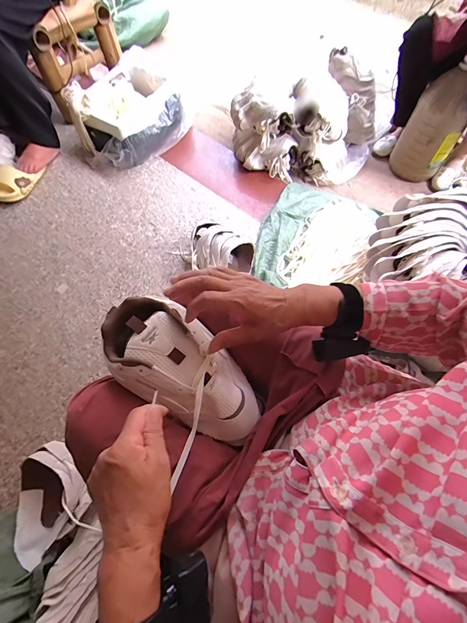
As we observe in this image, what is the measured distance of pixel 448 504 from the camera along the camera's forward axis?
179 mm

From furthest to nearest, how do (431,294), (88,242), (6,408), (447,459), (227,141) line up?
(227,141), (88,242), (6,408), (431,294), (447,459)

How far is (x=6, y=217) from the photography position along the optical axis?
113.3 centimetres

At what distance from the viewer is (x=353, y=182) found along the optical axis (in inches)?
50.26

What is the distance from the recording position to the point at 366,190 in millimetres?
1268

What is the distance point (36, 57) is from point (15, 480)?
1.42 meters

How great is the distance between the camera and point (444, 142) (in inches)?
48.50

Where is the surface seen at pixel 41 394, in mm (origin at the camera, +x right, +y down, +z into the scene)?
(-534, 234, 841)

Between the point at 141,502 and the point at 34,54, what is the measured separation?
1556 millimetres

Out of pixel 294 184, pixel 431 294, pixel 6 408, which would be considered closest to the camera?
pixel 431 294

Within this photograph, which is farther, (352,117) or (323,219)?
(352,117)

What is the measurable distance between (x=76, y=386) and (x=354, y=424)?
2.614 ft

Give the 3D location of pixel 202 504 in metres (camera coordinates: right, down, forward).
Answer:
(-0.035, 0.218, 0.329)

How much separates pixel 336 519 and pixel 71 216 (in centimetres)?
123.5

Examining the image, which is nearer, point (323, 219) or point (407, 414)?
point (407, 414)

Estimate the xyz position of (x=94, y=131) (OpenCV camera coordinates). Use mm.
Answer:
(-522, -679, 1174)

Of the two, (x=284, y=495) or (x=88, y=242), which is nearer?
(x=284, y=495)

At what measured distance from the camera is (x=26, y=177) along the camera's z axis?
1.17 m

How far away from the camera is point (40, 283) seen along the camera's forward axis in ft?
3.28

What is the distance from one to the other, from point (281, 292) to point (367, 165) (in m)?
1.33

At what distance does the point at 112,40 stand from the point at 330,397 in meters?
1.64

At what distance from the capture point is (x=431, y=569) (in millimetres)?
166

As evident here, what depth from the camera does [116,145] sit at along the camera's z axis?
1.14m
